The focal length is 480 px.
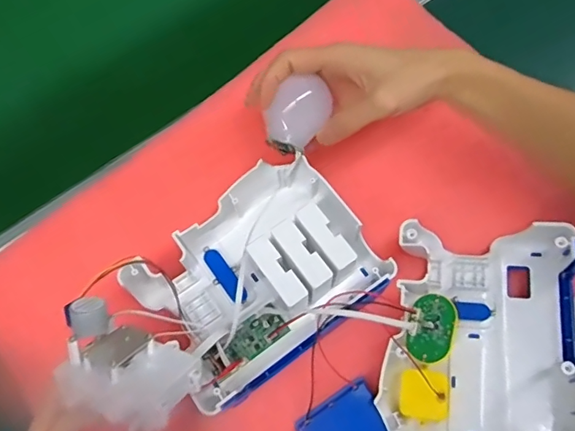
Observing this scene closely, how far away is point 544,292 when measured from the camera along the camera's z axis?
391mm

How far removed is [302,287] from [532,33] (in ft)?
3.541

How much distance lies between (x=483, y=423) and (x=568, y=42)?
104.7cm

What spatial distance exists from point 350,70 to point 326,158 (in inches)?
5.01

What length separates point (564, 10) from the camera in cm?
104.8

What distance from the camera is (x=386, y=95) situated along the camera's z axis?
36.1cm

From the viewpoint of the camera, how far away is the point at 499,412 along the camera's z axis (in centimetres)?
36.9

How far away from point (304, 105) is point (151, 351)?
0.733 ft

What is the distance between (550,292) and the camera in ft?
1.277

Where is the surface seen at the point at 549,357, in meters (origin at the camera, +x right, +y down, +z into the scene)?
(0.213, 0.115, 0.381)

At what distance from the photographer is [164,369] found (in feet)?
1.091

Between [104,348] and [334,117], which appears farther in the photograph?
[334,117]

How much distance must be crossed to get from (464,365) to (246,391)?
176 mm

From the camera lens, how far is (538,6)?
108.1cm

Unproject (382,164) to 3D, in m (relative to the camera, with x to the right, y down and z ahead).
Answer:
(0.093, -0.051, 0.471)

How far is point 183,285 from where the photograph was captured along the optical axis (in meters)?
0.407

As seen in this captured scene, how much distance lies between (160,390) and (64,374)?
65mm

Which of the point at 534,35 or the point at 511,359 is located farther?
the point at 534,35

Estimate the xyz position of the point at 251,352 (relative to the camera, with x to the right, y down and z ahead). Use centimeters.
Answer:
(-2.9, 11.2, 39.0)

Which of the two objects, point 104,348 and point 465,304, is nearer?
point 104,348

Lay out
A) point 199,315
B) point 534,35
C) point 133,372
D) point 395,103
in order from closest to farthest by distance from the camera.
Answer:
1. point 133,372
2. point 395,103
3. point 199,315
4. point 534,35

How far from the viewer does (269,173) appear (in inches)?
16.70

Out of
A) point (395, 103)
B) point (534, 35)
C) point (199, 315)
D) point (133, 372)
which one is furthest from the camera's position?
point (534, 35)
